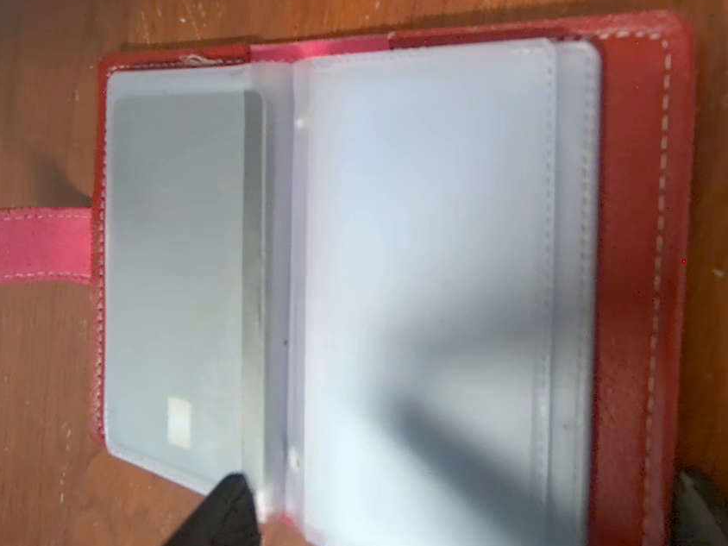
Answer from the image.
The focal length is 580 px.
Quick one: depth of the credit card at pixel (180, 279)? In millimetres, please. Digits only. 145
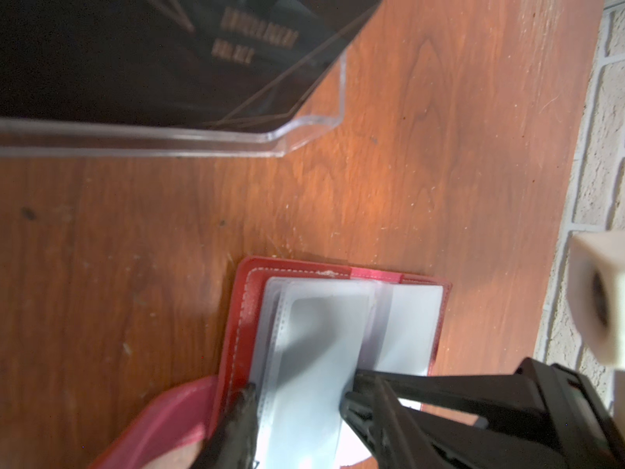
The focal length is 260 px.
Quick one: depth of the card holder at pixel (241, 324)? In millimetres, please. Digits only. 94
